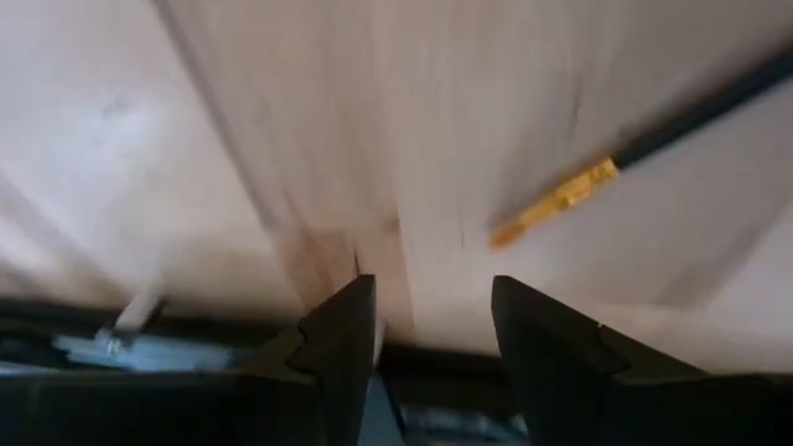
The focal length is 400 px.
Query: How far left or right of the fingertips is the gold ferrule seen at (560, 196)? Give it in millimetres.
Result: right by 32
